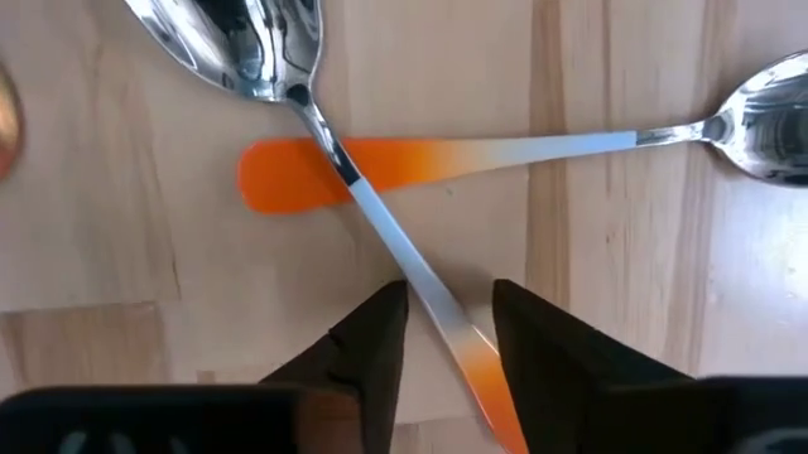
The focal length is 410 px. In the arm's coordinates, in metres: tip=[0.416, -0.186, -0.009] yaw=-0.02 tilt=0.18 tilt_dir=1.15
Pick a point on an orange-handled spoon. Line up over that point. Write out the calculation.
Orange-handled spoon: at (400, 245)
Going straight down, the gripper lands at: (451, 296)
Error right in the image ≈ -0.014 m
Error up in the image ≈ 0.015 m
Image right, in the arm's axes = (cos(yaw), sin(yaw)) = (cos(-0.02), sin(-0.02)) = (1.000, -0.020)
Image up, in the arm's axes = (-sin(yaw), cos(yaw)) = (0.020, 1.000)
Move = error right × image right + error up × image up = -0.014 × (1.000, -0.020) + 0.015 × (0.020, 1.000) = (-0.014, 0.015) m
Target = tip + move = (0.416, -0.186) + (-0.014, 0.015) = (0.402, -0.171) m
Distance to move = √((-0.014)² + 0.015²) = 0.021 m
Already lined up (within 0.02 m)? 0.021 ≥ 0.02, so no
